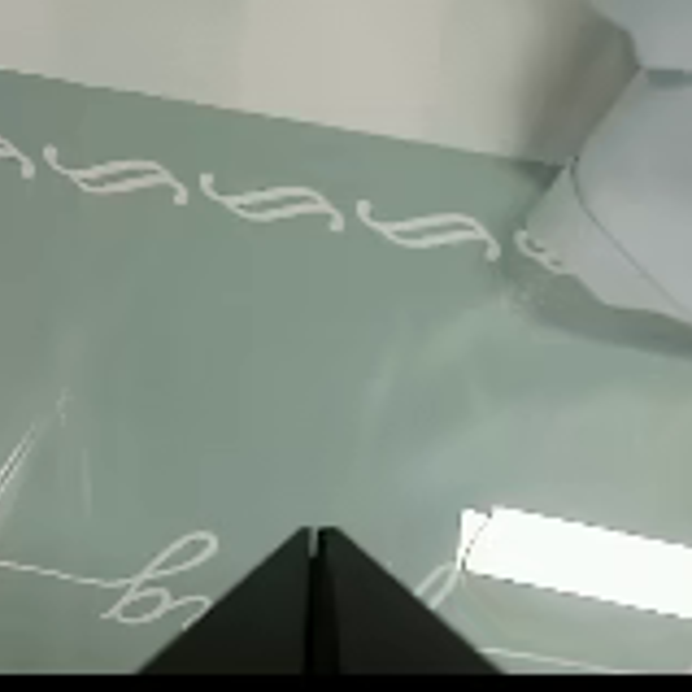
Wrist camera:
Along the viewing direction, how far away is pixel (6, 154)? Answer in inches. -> 9.1 inches
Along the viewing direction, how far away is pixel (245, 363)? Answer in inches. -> 10.0 inches
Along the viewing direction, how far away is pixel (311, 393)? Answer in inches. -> 10.1 inches
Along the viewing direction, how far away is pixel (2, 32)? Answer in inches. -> 8.6 inches
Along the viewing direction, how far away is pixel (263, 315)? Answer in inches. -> 9.7 inches
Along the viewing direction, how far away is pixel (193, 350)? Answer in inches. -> 9.9 inches
